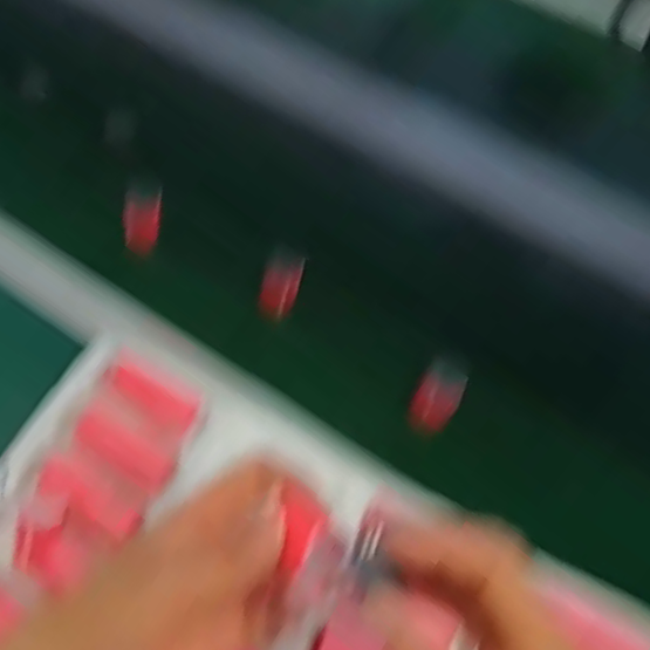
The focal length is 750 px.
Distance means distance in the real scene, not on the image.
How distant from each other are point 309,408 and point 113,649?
648 millimetres

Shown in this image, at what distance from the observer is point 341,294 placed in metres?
0.99

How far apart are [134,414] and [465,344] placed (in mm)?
522

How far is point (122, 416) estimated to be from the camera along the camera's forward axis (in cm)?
51.3

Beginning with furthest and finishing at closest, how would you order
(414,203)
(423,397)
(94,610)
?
1. (414,203)
2. (423,397)
3. (94,610)

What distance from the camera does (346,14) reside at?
1.32m

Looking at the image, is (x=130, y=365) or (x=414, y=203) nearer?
(x=130, y=365)

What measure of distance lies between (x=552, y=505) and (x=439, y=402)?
287 mm

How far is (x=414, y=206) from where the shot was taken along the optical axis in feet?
3.20

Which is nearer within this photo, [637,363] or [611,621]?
[611,621]

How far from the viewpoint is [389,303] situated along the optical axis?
983mm

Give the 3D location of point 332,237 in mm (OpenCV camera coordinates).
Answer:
(6, -118, 991)

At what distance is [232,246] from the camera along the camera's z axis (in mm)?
979

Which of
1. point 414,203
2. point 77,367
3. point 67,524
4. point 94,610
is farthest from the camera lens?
point 414,203

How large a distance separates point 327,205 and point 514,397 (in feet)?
1.06

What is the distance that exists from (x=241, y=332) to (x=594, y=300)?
42.0 centimetres

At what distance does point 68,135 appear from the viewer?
82.1 centimetres

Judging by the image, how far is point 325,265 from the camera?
1.00 metres

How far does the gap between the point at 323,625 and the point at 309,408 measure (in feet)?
1.64

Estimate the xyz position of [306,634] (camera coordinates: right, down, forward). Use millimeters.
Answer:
(-15, 186, 487)

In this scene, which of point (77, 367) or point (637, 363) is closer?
point (77, 367)

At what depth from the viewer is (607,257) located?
0.90 metres

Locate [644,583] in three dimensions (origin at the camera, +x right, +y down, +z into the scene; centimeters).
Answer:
(27.6, 22.3, 74.7)
